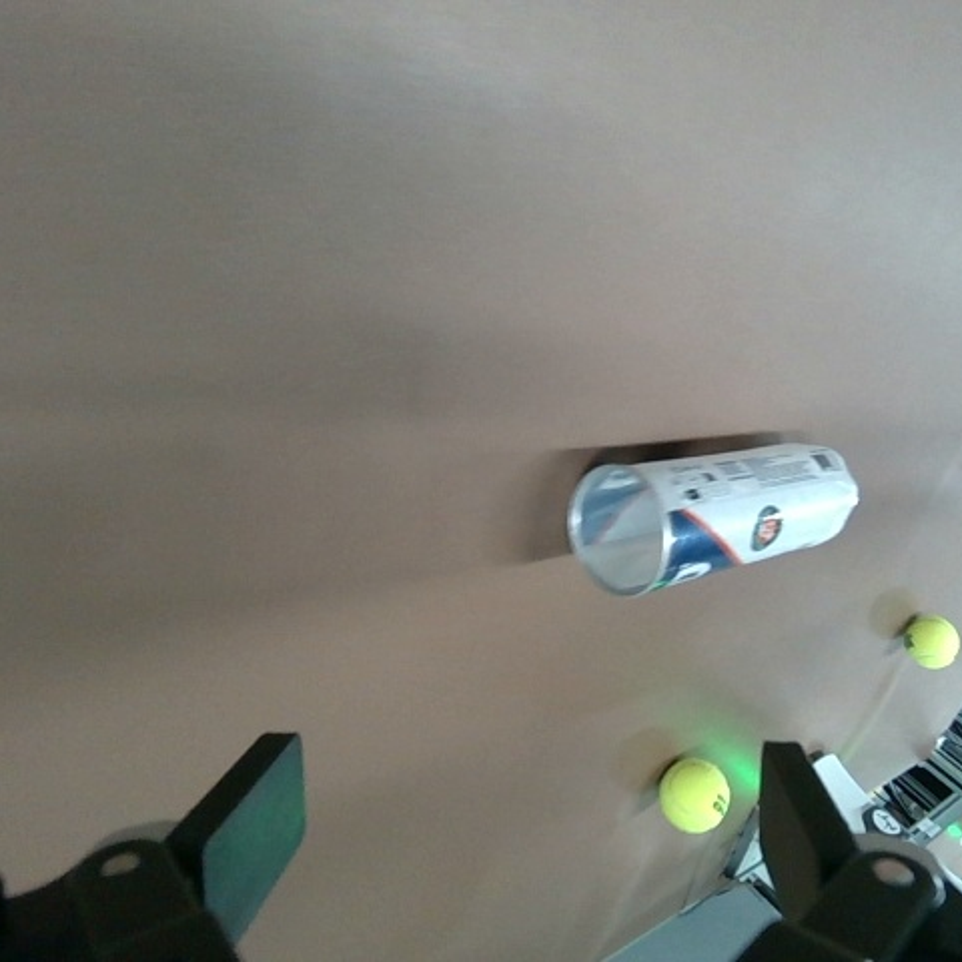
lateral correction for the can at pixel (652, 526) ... right
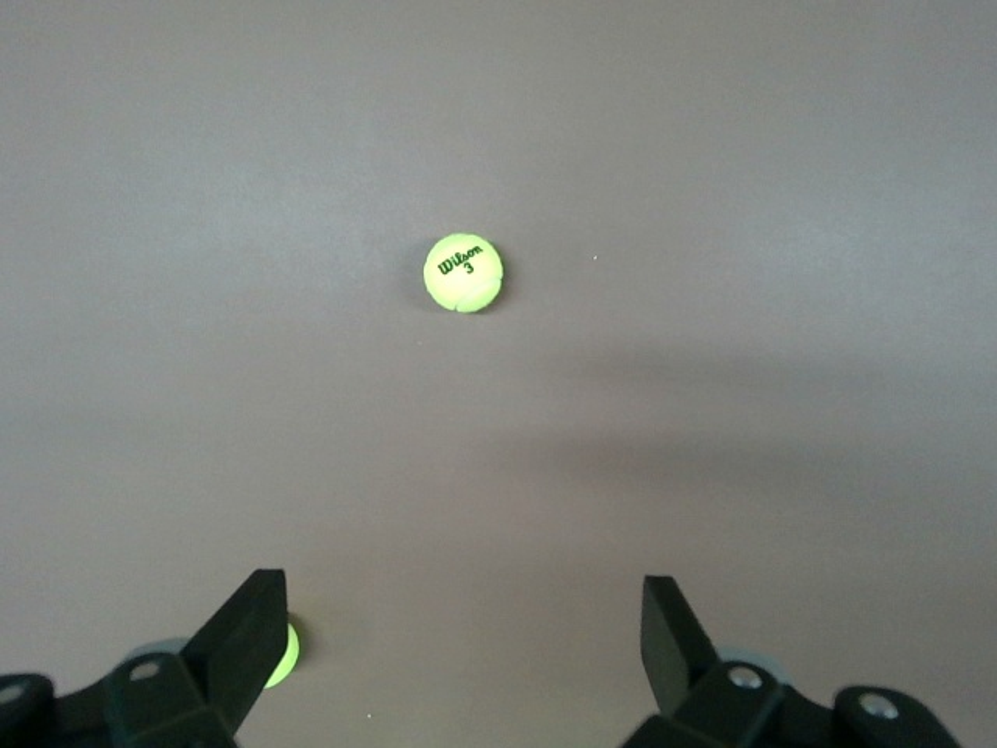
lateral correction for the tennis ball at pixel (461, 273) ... left
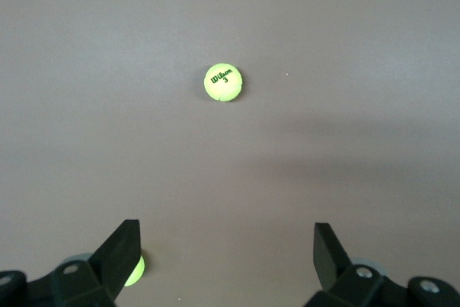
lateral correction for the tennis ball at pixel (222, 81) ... left
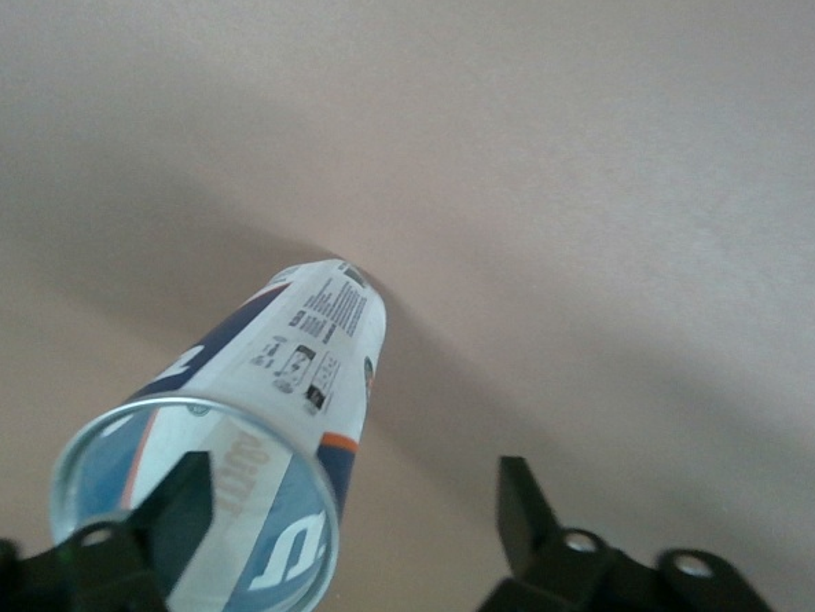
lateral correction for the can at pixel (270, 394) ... left
